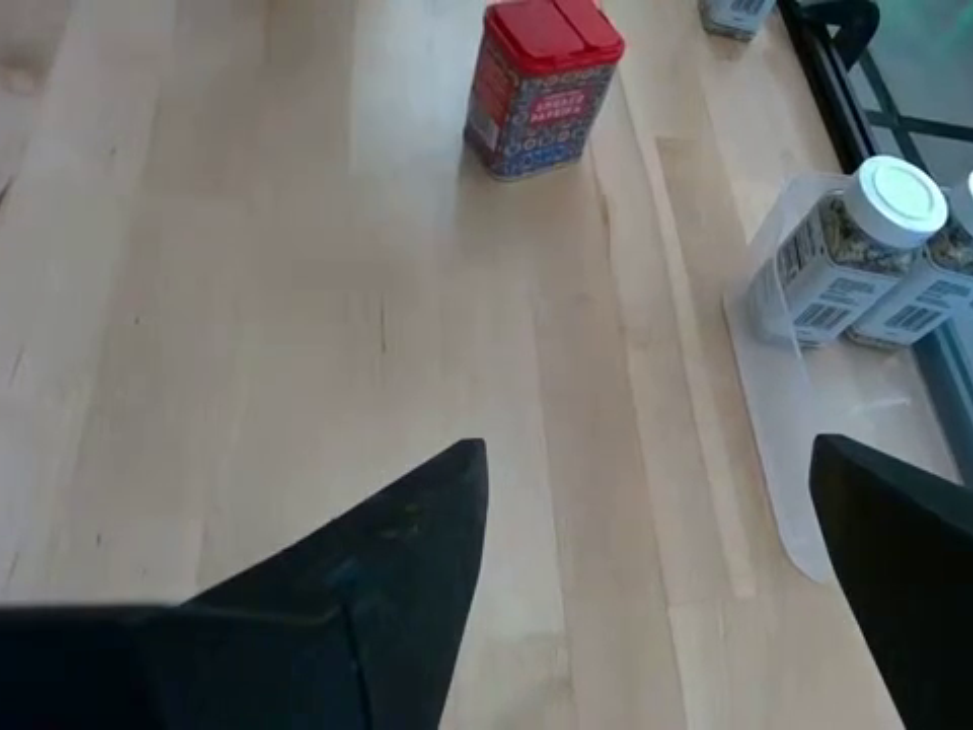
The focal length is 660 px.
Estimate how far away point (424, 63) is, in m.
0.400
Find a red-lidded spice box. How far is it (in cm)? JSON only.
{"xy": [550, 43], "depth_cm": 31.5}
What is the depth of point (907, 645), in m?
0.082
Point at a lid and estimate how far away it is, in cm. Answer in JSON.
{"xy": [896, 205], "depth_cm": 28.5}
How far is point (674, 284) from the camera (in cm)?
37.5
